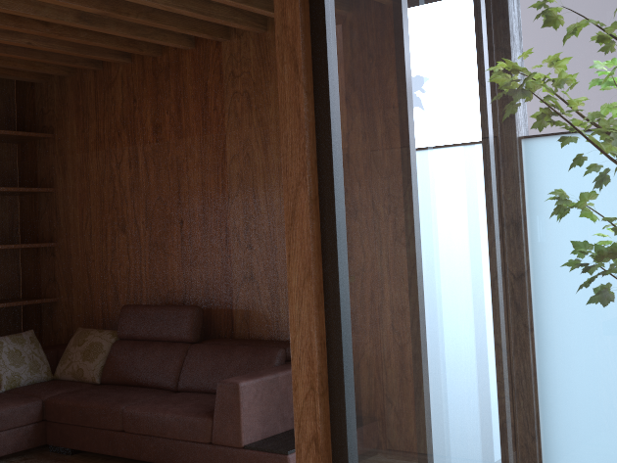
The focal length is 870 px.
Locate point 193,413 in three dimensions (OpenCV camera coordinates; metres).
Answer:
(-0.55, 0.87, 4.21)

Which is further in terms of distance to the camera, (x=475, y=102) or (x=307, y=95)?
(x=307, y=95)

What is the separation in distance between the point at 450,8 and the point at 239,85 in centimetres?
264

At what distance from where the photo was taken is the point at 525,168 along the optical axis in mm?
2379

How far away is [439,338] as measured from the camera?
8.35ft

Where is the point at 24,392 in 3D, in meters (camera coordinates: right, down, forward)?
(-1.63, 0.92, 5.01)

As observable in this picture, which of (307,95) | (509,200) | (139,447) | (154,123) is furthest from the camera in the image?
(154,123)

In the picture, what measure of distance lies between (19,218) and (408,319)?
14.3 feet

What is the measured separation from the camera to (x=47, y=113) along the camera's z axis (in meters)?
6.02

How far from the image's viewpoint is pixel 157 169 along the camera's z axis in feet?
17.7

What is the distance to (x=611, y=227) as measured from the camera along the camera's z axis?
2251 millimetres

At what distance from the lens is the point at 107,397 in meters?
4.67

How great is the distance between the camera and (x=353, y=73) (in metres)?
2.69

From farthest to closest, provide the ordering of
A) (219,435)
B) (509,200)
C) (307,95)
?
(219,435)
(307,95)
(509,200)

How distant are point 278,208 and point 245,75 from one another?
81 cm

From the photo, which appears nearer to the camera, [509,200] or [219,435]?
[509,200]

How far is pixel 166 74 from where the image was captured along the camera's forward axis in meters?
5.34

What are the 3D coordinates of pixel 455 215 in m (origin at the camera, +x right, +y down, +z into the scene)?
(0.42, -0.05, 2.50)

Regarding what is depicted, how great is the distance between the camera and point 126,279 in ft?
18.3

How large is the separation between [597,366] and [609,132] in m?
0.60

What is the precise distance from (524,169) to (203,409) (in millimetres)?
2403

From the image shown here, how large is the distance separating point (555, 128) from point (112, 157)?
3.85m

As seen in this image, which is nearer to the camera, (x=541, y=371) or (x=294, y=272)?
(x=541, y=371)
